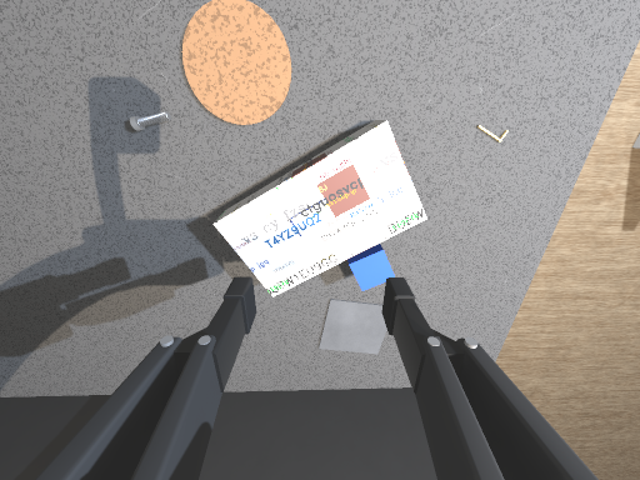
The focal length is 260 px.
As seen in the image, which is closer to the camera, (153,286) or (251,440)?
(153,286)

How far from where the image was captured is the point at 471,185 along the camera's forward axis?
0.981ft

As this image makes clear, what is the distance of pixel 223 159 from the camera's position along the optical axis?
275 mm

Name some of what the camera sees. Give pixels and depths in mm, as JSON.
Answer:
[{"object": "bolt", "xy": [149, 120], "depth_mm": 248}, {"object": "box", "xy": [324, 210], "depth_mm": 258}, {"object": "block", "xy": [370, 268], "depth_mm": 292}, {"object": "hex key", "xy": [493, 134], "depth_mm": 273}, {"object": "coaster", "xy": [236, 61], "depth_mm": 235}, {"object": "tile", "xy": [353, 326], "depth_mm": 380}]

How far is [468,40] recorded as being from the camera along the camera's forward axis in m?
0.240

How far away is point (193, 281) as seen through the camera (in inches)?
13.30

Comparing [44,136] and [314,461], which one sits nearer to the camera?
[44,136]

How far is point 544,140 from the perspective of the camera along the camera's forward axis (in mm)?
281

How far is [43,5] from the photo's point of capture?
21.6 centimetres

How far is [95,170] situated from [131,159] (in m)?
0.042

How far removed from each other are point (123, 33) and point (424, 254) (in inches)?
15.04

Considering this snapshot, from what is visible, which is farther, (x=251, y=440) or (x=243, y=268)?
(x=251, y=440)

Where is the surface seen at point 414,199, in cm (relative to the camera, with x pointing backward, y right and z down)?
(-25.7, 9.4, -4.0)

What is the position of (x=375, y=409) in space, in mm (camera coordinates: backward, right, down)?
(-598, 128, 391)

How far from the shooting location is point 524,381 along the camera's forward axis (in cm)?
176.0

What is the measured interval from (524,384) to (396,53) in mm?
2334

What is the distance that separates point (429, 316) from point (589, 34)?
347 millimetres

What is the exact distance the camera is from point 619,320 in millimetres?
1553
